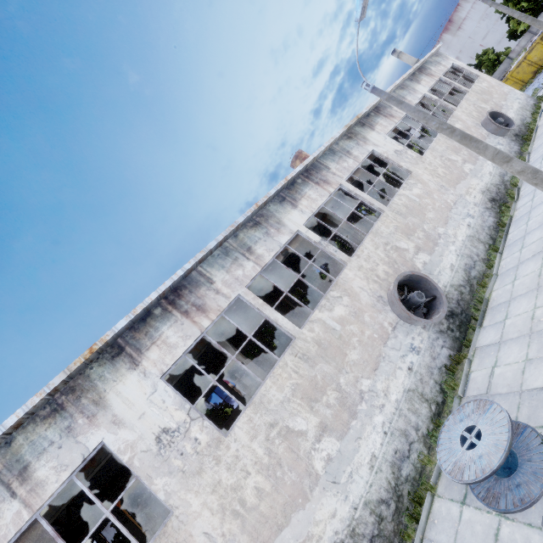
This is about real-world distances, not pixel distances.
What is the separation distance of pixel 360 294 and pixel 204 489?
8.12 m

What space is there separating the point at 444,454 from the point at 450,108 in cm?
2353

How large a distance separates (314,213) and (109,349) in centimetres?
983

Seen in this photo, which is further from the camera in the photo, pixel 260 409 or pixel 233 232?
pixel 233 232

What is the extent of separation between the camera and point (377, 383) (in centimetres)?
929

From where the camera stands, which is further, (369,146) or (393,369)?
(369,146)

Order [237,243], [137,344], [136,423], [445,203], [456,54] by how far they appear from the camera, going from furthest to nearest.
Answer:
[456,54]
[445,203]
[237,243]
[137,344]
[136,423]

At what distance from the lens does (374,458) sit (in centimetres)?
818

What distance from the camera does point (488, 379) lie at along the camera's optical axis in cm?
827

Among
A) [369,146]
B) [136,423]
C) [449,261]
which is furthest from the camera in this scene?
[369,146]

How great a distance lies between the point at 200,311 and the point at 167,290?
1.36m

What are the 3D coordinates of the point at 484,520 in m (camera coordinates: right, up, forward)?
(4.61, -5.40, 5.89)

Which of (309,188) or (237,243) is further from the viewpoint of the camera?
(309,188)

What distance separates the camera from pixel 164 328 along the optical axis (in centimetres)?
899

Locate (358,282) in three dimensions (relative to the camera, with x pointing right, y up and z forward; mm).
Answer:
(3581, -472, 11180)

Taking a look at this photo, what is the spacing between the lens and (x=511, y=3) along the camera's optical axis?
34.9 metres

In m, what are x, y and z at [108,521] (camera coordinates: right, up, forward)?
(-11.79, -18.03, 19.59)

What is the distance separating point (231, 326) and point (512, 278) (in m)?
18.7

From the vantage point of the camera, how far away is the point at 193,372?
74.8 feet

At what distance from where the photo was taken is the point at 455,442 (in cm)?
672

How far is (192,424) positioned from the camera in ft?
25.7

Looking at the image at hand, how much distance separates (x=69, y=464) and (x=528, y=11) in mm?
60100

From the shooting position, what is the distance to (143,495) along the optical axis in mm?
27328
